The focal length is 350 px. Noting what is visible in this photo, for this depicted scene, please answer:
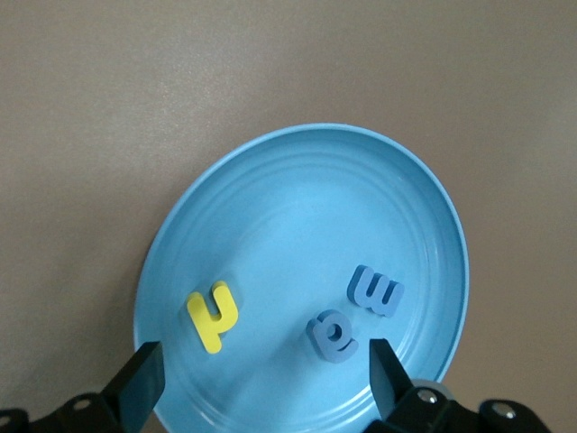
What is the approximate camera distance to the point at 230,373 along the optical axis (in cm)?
19.4

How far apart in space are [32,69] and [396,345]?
25.2 cm

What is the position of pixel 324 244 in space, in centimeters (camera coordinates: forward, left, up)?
(20.9, -2.0, -1.6)

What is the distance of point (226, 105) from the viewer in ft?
0.61

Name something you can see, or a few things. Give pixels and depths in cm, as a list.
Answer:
- blue plate (270, 234): 19.7 cm

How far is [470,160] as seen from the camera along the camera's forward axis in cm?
24.8

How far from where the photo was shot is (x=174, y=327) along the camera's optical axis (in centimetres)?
17.7

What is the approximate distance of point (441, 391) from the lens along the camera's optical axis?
10.7cm

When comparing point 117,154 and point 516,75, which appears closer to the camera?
point 117,154

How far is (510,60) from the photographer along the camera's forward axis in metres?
0.25

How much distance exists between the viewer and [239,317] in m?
0.20

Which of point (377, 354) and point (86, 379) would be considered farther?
point (86, 379)

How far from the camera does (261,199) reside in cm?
19.2

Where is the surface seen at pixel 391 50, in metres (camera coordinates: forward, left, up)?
(0.218, -0.064, 0.106)

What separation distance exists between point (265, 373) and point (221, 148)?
13.1cm

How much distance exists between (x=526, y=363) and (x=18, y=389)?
349 millimetres

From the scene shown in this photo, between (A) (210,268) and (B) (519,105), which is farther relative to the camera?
(B) (519,105)

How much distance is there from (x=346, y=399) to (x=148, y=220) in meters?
0.16
